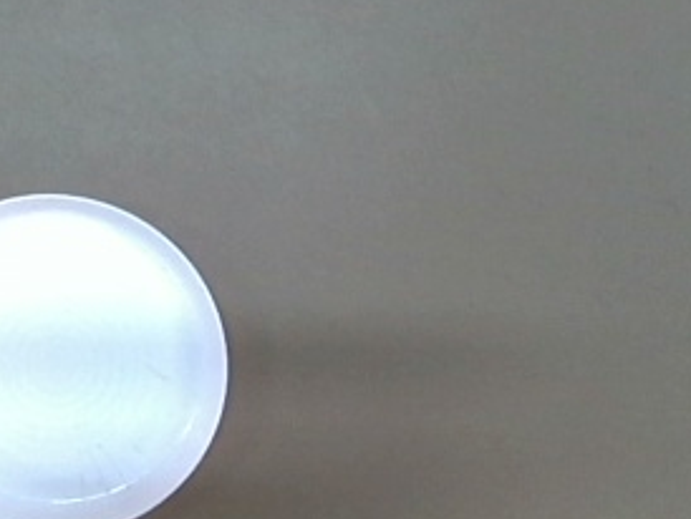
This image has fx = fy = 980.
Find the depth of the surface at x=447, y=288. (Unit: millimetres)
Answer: roughly 550 mm
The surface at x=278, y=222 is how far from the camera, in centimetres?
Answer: roughly 52.9 cm
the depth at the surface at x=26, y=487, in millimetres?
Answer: roughly 510 mm
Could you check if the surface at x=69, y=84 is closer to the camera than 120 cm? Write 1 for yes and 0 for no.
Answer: 1
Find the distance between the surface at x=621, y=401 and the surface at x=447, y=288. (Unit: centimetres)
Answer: roughly 12.1 cm
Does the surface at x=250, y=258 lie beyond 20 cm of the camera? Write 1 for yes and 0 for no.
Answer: 1
